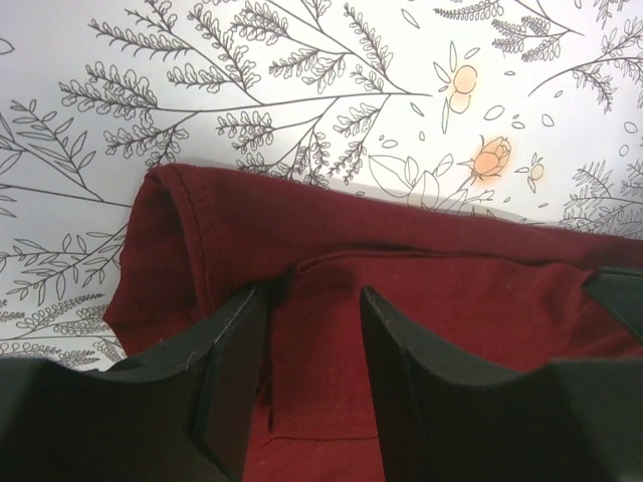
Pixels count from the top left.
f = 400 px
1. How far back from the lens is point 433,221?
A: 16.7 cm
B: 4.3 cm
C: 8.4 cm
A: 16.7 cm
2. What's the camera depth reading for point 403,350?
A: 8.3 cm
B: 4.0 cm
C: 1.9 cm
A: 8.3 cm
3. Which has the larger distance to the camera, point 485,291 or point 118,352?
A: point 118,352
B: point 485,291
B: point 485,291
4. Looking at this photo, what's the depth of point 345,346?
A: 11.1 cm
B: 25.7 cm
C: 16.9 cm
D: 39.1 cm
C: 16.9 cm
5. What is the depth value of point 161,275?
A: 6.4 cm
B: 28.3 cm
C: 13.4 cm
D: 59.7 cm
C: 13.4 cm
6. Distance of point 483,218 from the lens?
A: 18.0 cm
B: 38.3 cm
A: 18.0 cm
